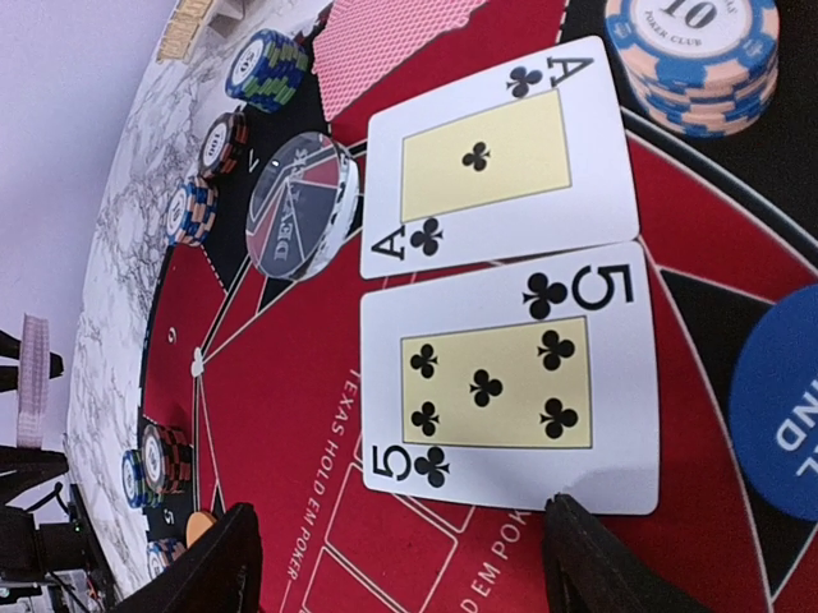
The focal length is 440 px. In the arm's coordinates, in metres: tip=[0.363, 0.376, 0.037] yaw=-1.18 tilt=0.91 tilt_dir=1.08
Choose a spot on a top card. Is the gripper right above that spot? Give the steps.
Top card: at (504, 162)
Spot straight below the gripper: (457, 505)
Error right in the image ≈ 0.020 m
Error up in the image ≈ 0.095 m
Image right, in the arm's axes = (cos(yaw), sin(yaw)) = (cos(-1.18), sin(-1.18)) = (0.381, -0.925)
Image up, in the arm's axes = (-sin(yaw), cos(yaw)) = (0.925, 0.381)
Move = error right * image right + error up * image up = 0.020 * (0.381, -0.925) + 0.095 * (0.925, 0.381) = (0.095, 0.018) m
Goal = tip + move = (0.363, 0.376) + (0.095, 0.018) = (0.458, 0.394) m
Length of the move = sqrt(0.095^2 + 0.018^2) = 0.097 m
Lined up (within 0.02 m)? 0.097 >= 0.02, so no
